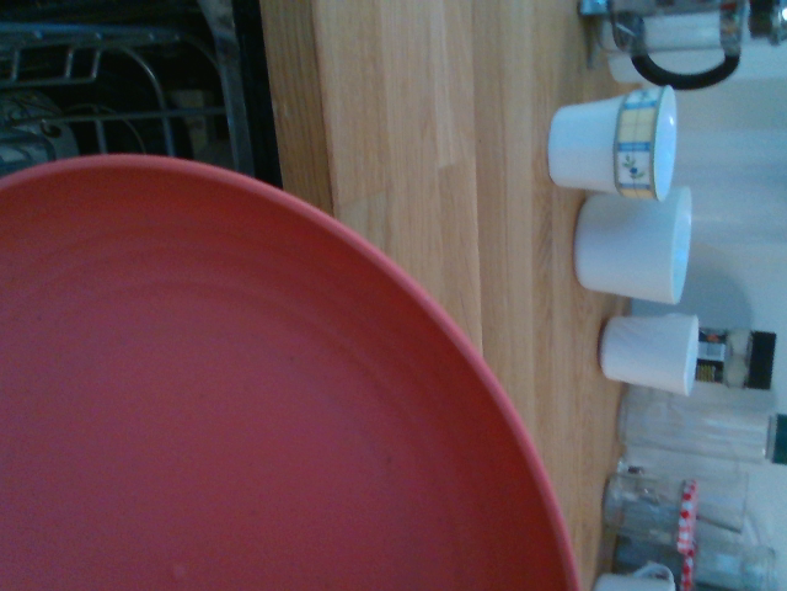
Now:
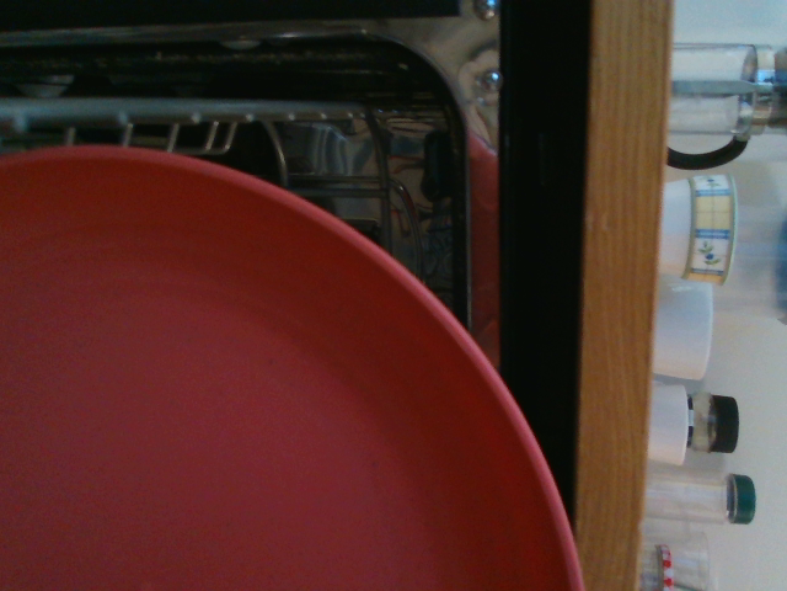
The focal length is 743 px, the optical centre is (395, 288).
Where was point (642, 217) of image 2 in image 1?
[311, 102]
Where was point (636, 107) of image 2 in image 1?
[289, 3]
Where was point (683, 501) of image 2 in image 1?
[727, 441]
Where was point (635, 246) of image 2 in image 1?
[310, 129]
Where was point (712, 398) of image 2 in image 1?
[751, 335]
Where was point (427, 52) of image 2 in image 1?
out of view
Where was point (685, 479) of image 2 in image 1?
[730, 418]
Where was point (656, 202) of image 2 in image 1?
[319, 88]
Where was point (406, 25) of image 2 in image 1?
out of view
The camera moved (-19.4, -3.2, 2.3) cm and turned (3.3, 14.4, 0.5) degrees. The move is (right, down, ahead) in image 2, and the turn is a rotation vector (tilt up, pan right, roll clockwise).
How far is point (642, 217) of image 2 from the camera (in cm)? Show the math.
Match in image 1: (311, 102)
Lens distortion: small
With the camera's turn undone = (311, 102) rotated by (-3.3, -14.4, -0.5) degrees = (113, 139)
Shift in x = 113 - 642 = -529 px
Pixels from centre = 113 - 395 = -282 px
Depth = (focal length · move right - pixels from centre · move ahead) / shift = (743 · (-19.4) - (-282) · 2.3) / (-529) = (-14414.2 - (-648.6)) / (-529) = -13765.6 / (-529) = 26.0 cm
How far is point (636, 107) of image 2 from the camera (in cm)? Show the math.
Match in image 1: (289, 3)
Lens distortion: small
With the camera's turn undone = (289, 3) rotated by (-3.3, -14.4, -0.5) degrees = (89, 35)
Shift in x = 89 - 636 = -547 px
Pixels from centre = 89 - 395 = -306 px
Depth = (focal length · move right - pixels from centre · move ahead) / shift = (743 · (-19.4) - (-306) · 2.3) / (-547) = (-14414.2 - (-703.8)) / (-547) = -13710.4 / (-547) = 25.1 cm
